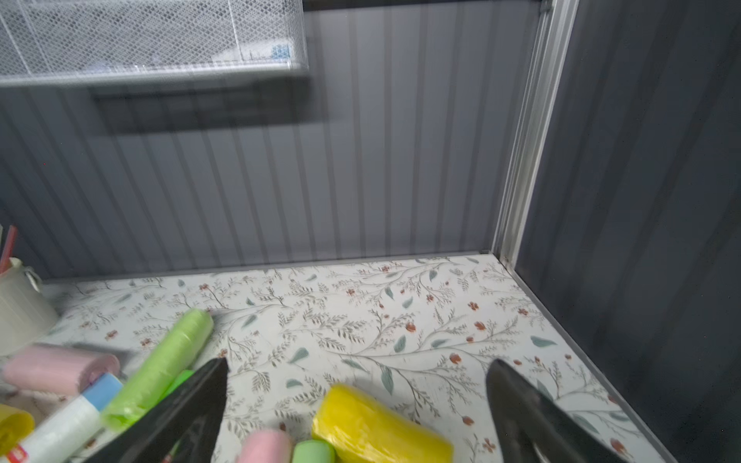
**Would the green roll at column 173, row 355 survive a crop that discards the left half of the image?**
no

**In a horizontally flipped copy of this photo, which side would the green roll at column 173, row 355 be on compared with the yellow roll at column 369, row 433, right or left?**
right

